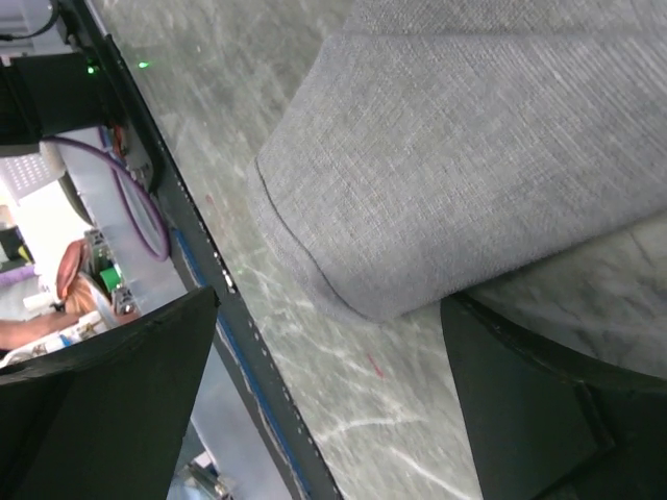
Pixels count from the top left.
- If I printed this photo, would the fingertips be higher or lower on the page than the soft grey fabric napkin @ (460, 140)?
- Lower
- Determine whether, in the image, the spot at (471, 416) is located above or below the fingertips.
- Below
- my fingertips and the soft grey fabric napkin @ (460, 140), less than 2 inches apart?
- No
